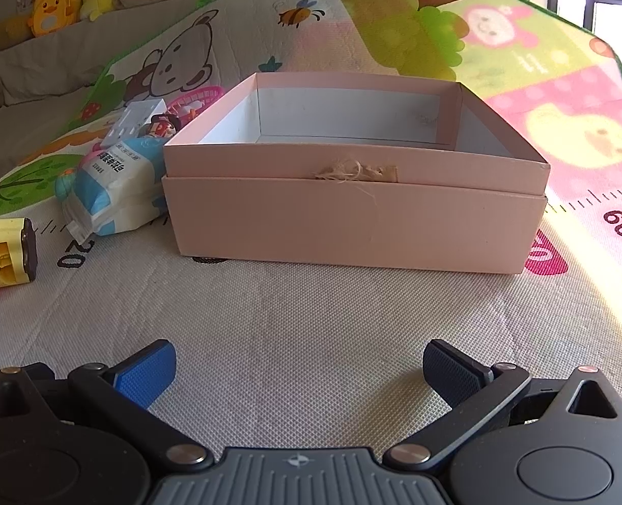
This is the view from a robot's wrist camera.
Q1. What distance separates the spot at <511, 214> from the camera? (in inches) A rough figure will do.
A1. 7 in

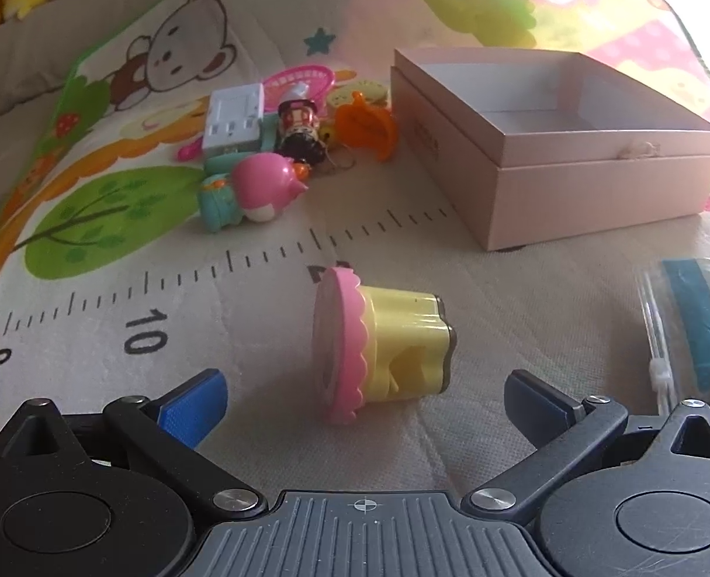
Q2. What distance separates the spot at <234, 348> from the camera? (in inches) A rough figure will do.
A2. 8 in

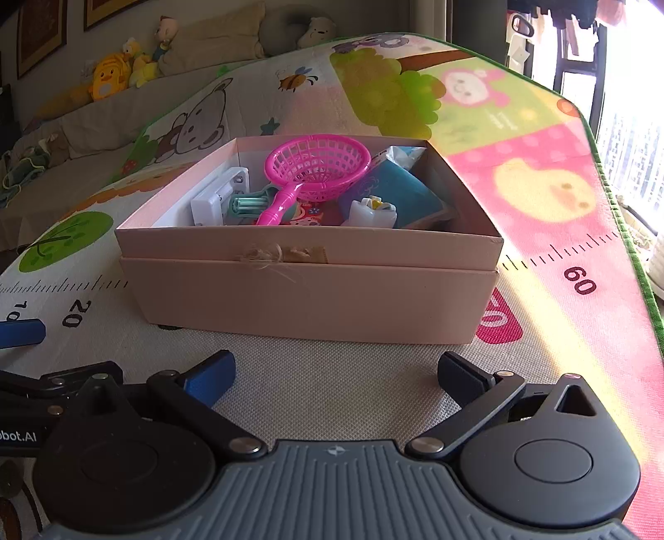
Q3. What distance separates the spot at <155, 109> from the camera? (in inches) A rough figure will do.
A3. 41 in

